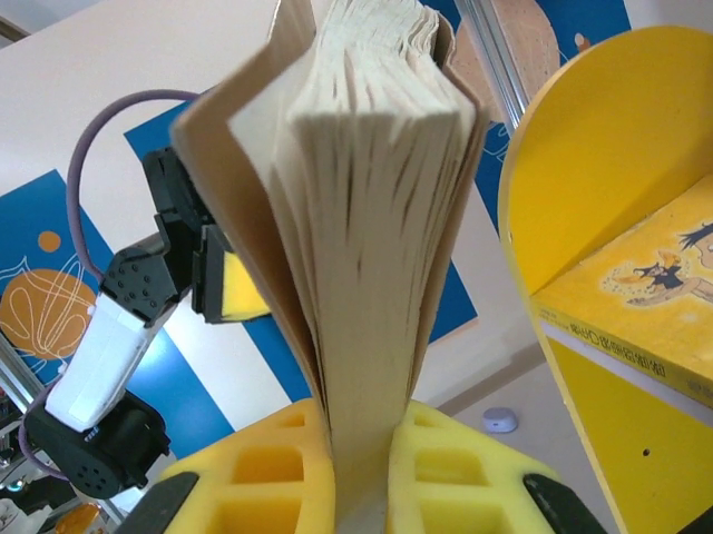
The z-distance from the camera to the surface at column 329, row 383 is 6.9 cm.
The distance of the surface at column 645, row 89 from the surface at column 391, row 388 is about 27.7 cm.
In this image, the depth of the surface at column 228, row 101 is roughly 6.1 cm.
